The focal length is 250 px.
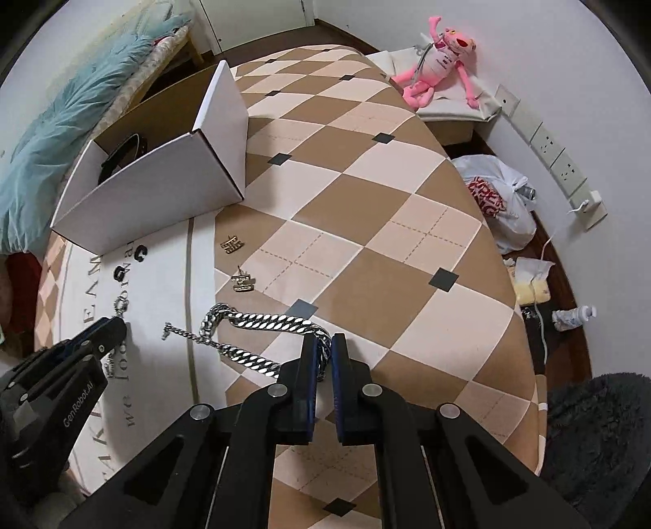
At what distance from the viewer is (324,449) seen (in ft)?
0.367

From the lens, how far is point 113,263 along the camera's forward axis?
6.90 inches

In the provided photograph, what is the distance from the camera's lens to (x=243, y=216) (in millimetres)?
166

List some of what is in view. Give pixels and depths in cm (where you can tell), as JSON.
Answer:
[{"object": "heavy silver chain", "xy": [261, 326]}, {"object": "checked tabletop", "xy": [366, 204], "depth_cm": 15.5}]

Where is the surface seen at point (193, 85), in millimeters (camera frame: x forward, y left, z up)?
(156, 119, 175)

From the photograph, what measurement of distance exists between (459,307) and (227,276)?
0.466ft

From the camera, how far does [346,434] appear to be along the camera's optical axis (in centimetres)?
6.1

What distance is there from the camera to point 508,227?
0.462 m

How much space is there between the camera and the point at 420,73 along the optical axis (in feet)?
1.707

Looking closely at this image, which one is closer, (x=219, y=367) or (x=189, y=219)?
(x=219, y=367)

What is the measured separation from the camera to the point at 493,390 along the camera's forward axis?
108 millimetres

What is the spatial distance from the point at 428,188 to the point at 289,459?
0.190 metres

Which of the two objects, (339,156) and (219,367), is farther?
(339,156)

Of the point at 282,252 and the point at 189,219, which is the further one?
the point at 189,219

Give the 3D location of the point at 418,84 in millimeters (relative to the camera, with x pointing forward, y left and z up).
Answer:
(543, -282, 571)

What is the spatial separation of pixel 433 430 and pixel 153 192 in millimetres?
194

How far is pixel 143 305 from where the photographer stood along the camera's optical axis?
0.510ft

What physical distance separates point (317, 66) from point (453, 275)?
0.296m
